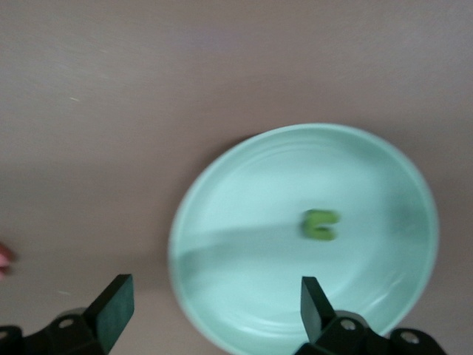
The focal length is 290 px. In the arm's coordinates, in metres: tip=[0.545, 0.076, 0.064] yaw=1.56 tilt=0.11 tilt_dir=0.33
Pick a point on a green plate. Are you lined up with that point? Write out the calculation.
Green plate: pixel (258, 186)
Going straight down, the gripper lands at: (220, 235)
Offset right in the image ~ 0.031 m
Offset up in the image ~ 0.039 m
Image right, in the arm's axes = (cos(yaw), sin(yaw)) = (cos(1.56), sin(1.56)) = (0.011, 1.000)
Image up, in the arm's axes = (-sin(yaw), cos(yaw)) = (-1.000, 0.011)
Move = offset right * image right + offset up * image up = 0.031 * (0.011, 1.000) + 0.039 * (-1.000, 0.011) = (-0.039, 0.031) m
Target = tip + move = (0.545, 0.076) + (-0.039, 0.031) = (0.506, 0.107) m
Length of the move = sqrt((-0.039)**2 + 0.031**2) = 0.050 m
Lined up (within 0.02 m)? 0.050 >= 0.02, so no
